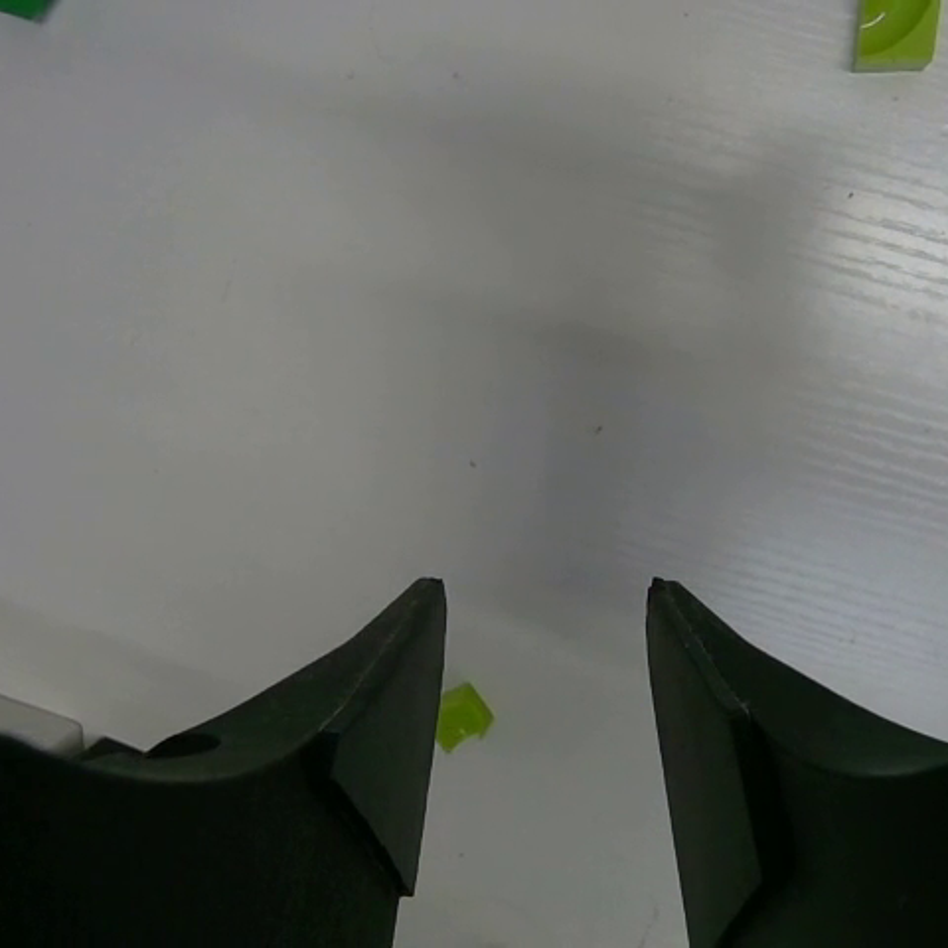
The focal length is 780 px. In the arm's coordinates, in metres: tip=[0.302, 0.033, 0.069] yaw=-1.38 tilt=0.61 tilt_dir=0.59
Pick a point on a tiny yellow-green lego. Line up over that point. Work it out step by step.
Tiny yellow-green lego: at (897, 30)
Spot straight below the gripper: (624, 474)
Offset right in the picture: about 0.061 m
Offset up in the picture: about 0.112 m
Picture right, in the arm's axes = (cos(yaw), sin(yaw)) = (cos(-1.38), sin(-1.38)) = (0.190, -0.982)
Picture up, in the arm's axes = (-sin(yaw), cos(yaw)) = (0.982, 0.190)
Move = offset right * picture right + offset up * picture up = 0.061 * (0.190, -0.982) + 0.112 * (0.982, 0.190) = (0.122, -0.039) m
New position = tip + move = (0.302, 0.033) + (0.122, -0.039) = (0.424, -0.006) m
Length of the move = sqrt(0.122^2 + (-0.039)^2) = 0.128 m
Lined up to begin with (within 0.02 m)? 0.128 >= 0.02, so no
